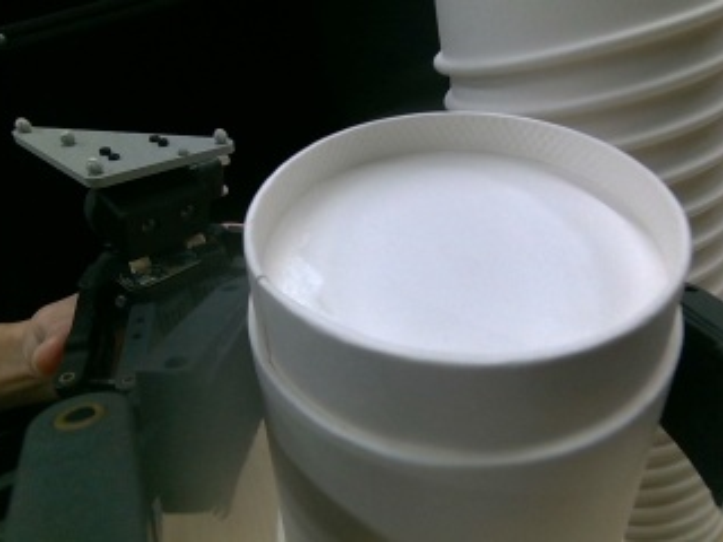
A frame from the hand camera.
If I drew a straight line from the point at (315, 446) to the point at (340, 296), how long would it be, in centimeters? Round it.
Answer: Around 2 cm.
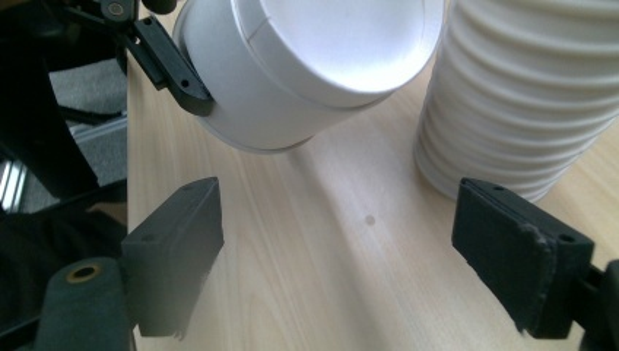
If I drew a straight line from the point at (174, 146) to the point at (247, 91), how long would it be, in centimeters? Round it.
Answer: Around 16 cm.
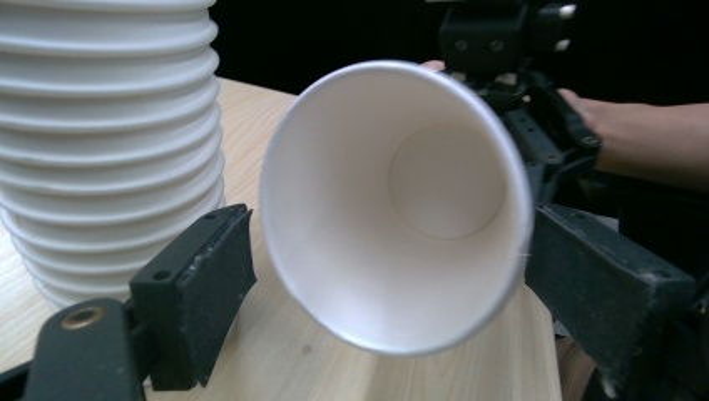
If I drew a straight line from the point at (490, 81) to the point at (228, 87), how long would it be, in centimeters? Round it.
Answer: Around 48 cm.
